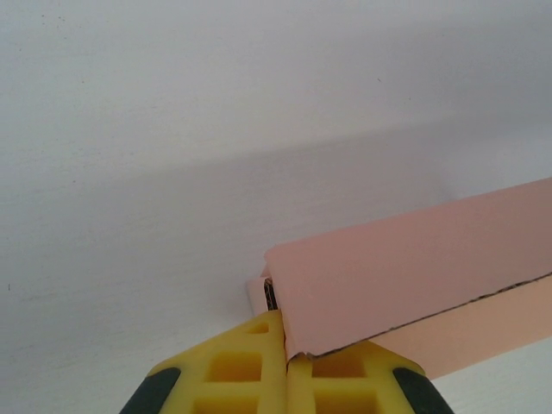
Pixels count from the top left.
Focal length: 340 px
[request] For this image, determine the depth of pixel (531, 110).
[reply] Pixel (531, 110) appears at a camera distance of 254 millimetres.
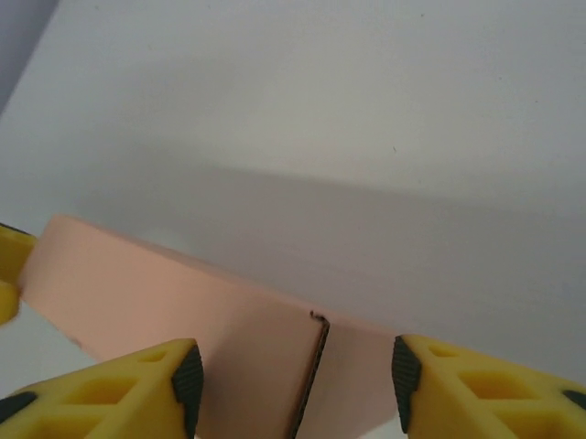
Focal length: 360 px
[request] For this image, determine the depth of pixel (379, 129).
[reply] Pixel (379, 129) appears at a camera distance of 220 millimetres.
